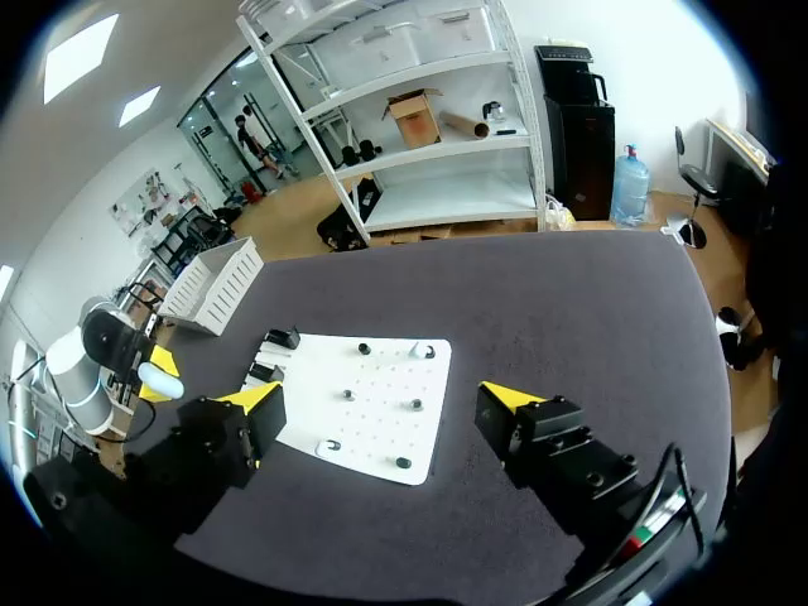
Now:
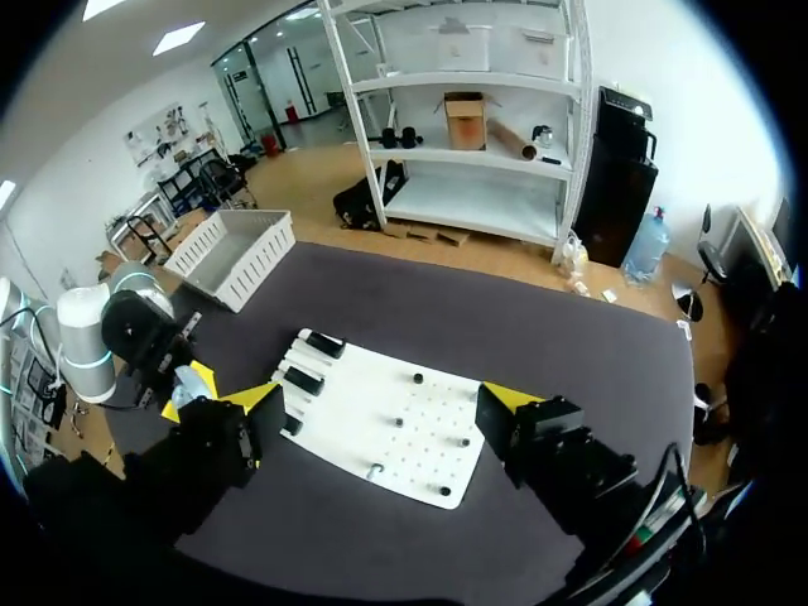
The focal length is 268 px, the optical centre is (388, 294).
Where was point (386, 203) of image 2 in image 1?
[366, 219]
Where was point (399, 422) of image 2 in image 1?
[348, 394]
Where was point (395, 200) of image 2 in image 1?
[373, 214]
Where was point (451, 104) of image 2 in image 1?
[395, 106]
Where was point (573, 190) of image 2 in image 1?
[536, 153]
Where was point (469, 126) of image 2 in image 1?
[418, 123]
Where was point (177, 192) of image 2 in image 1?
[171, 255]
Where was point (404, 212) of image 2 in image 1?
[384, 223]
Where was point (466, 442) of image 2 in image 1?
[418, 403]
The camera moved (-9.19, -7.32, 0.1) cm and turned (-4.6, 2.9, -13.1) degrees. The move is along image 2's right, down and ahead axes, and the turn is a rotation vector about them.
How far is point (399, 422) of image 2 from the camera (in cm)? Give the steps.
Match in image 1: (348, 394)
Lens distortion: too large to triangulate
Depth ≈ 28.4 cm
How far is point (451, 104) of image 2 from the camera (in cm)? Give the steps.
Match in image 1: (395, 106)
Lens distortion: too large to triangulate
Depth ≈ 94.8 cm
